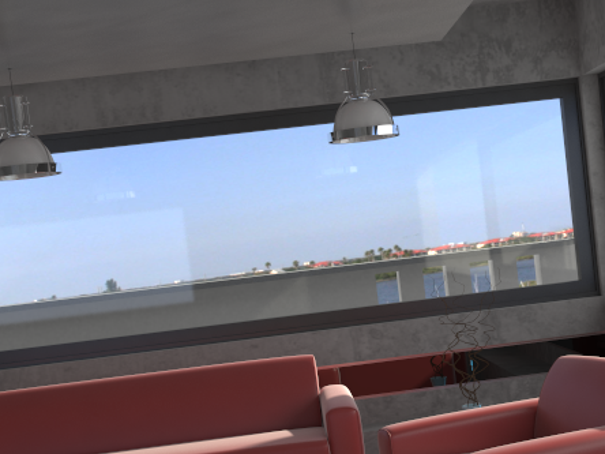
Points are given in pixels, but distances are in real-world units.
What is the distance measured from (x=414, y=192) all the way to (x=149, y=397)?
233 centimetres

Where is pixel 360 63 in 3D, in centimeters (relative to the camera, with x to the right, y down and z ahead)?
(31, -86, 650)

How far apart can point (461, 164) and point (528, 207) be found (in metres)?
0.55

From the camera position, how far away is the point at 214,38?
247 inches

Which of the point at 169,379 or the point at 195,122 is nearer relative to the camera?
the point at 169,379

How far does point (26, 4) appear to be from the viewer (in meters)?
5.03

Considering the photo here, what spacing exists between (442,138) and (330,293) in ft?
4.28

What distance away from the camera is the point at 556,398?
18.1 feet

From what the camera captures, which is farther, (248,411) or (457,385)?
(457,385)

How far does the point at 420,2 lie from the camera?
5856 mm

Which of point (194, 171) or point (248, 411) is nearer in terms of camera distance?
point (248, 411)

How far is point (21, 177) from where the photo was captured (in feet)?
21.9

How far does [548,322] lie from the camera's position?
8116mm

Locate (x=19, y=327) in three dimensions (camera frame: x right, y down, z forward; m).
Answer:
(-1.88, 0.68, 8.20)

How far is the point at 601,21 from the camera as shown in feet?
24.7

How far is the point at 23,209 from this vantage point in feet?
26.9

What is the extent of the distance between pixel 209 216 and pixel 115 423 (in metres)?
1.69

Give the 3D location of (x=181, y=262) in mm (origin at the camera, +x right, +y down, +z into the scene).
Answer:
(-808, 243, 8223)

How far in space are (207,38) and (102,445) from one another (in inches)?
98.7

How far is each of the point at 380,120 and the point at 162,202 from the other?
2291mm

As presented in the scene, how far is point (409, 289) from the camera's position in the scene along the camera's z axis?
8253 millimetres
